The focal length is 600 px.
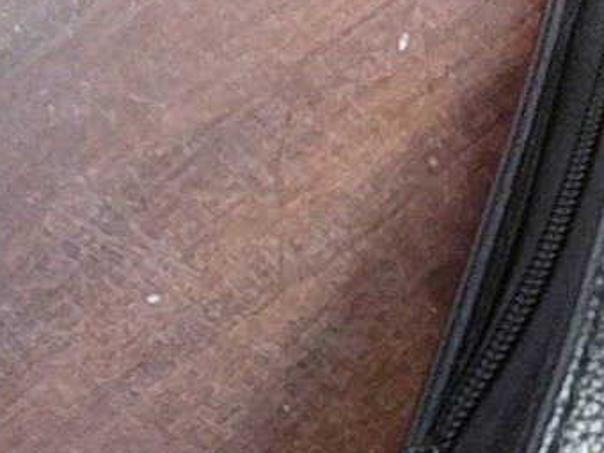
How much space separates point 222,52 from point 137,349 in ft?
0.212

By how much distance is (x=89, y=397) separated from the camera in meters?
0.110

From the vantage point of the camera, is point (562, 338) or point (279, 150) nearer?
point (562, 338)

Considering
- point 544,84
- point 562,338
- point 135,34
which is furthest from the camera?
point 135,34

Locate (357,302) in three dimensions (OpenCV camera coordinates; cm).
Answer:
(1.1, 1.5, 11.6)

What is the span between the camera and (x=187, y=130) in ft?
0.401

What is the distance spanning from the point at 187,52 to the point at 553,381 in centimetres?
9.9

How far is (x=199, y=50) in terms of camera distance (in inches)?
4.97

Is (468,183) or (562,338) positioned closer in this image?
(562,338)

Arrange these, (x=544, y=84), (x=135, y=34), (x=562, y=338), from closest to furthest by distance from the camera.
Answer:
(x=562, y=338), (x=544, y=84), (x=135, y=34)

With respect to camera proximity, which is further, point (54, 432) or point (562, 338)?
point (54, 432)

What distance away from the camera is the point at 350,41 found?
12.8 centimetres

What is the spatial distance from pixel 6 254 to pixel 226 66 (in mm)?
61

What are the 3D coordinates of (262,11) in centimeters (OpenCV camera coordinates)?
(-1.0, -4.8, 12.9)

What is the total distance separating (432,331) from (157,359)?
55 mm

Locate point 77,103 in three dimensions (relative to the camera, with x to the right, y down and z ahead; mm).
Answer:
(-49, -27, 123)

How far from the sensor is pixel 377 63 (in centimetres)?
12.7

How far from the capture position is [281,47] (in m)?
0.127

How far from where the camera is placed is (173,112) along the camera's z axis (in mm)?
123

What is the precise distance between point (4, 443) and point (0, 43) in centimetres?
8.9

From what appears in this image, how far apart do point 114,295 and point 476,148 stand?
81 mm

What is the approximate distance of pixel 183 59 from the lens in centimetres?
12.6

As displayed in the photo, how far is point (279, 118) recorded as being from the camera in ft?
0.405
